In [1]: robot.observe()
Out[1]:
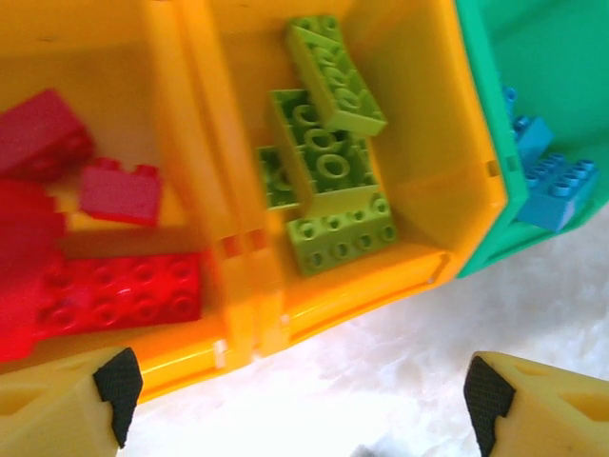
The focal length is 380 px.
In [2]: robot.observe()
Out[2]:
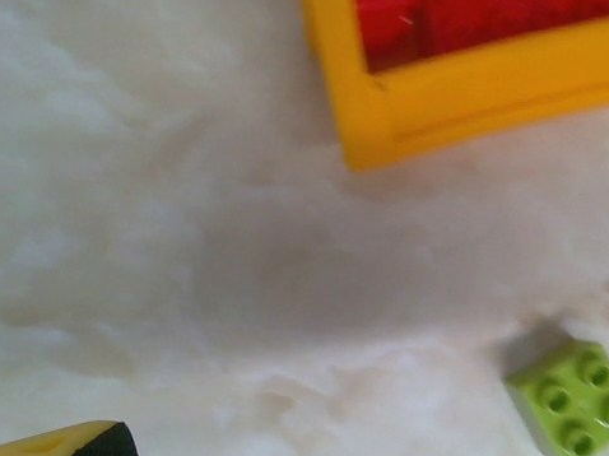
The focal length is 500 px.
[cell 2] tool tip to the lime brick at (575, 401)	95 mm.
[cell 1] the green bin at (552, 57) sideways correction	152 mm right.
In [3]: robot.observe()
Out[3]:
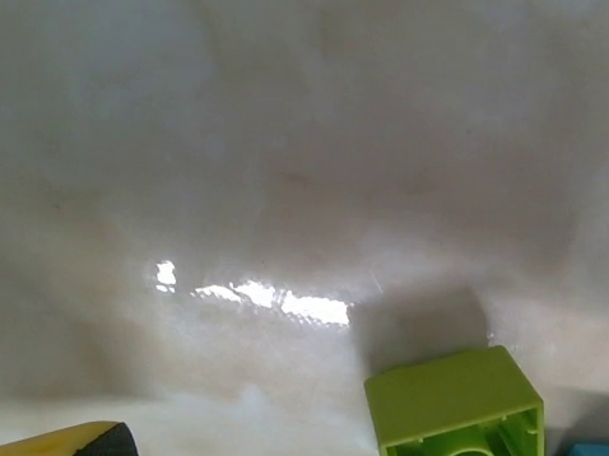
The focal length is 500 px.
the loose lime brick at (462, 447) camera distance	99 mm.
